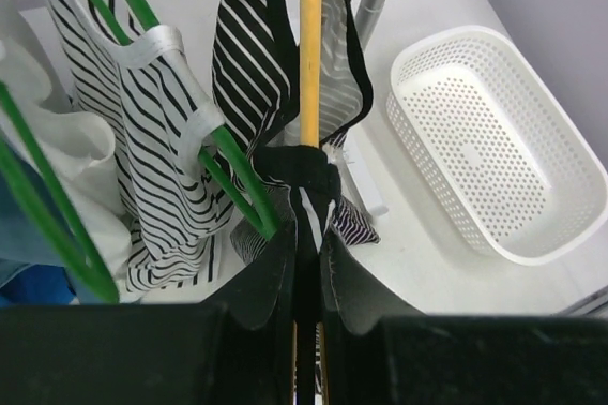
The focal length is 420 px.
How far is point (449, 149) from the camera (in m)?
0.672
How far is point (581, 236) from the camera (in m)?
0.568
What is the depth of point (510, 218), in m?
0.652
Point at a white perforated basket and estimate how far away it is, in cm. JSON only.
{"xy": [500, 154], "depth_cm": 68.8}
